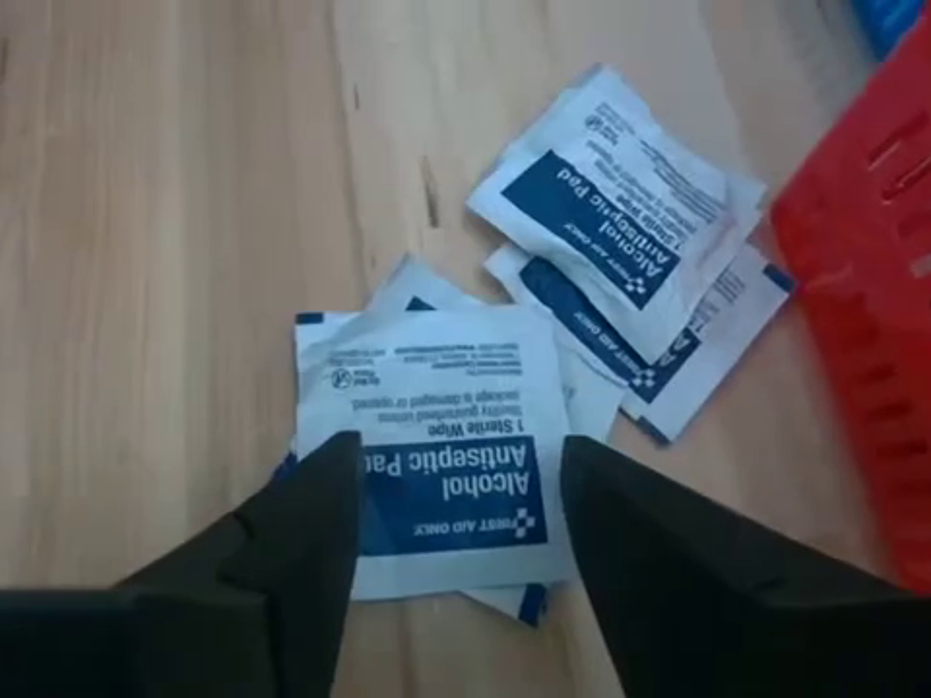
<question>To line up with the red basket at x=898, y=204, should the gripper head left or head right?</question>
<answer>right</answer>
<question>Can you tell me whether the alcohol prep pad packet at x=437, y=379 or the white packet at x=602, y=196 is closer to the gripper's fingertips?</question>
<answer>alcohol prep pad packet</answer>
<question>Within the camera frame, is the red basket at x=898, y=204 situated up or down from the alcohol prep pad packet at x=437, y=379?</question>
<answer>up</answer>
